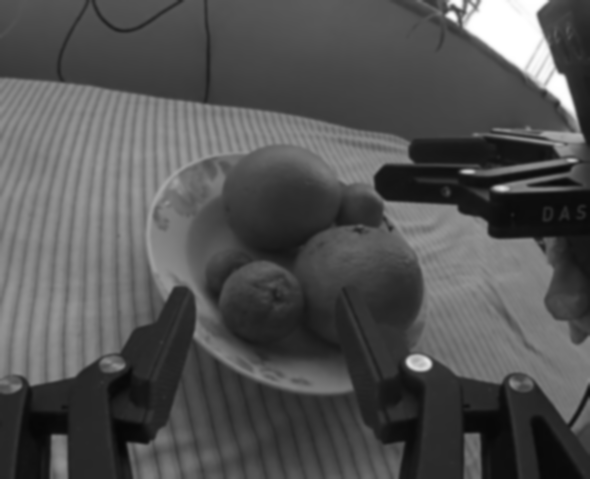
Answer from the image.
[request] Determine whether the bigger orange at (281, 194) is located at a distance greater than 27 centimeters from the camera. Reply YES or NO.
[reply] NO
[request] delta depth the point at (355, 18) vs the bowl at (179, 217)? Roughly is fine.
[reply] about 29 centimeters
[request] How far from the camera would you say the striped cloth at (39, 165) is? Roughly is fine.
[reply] about 20 centimeters
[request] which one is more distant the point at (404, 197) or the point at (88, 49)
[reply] the point at (88, 49)
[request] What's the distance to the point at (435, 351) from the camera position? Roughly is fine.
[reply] about 23 centimeters
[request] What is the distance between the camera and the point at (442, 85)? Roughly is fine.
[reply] about 63 centimeters
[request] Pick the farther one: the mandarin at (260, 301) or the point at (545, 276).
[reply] the point at (545, 276)
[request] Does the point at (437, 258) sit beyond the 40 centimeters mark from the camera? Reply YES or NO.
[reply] NO
